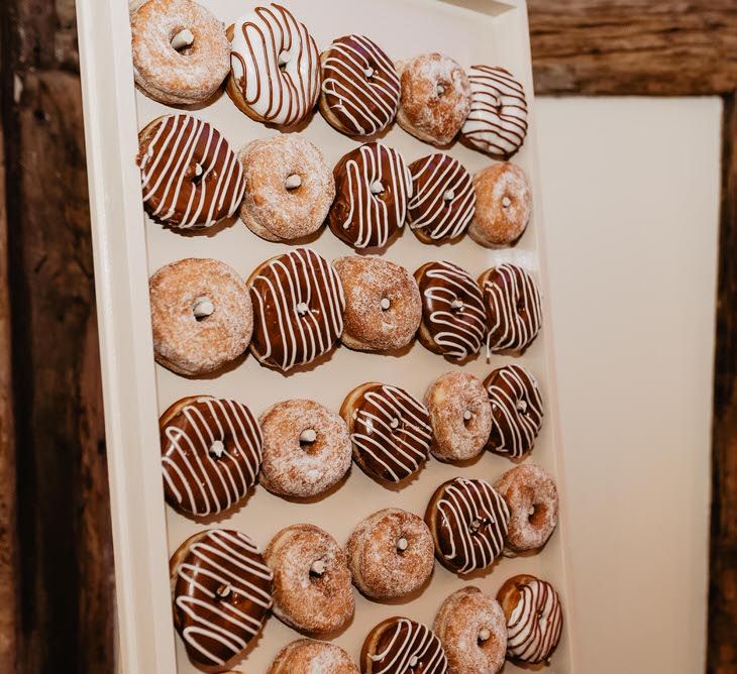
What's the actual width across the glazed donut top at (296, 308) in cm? 9.2 centimetres
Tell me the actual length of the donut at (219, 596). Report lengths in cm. 10.1 centimetres
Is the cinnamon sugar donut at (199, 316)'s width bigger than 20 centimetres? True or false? false
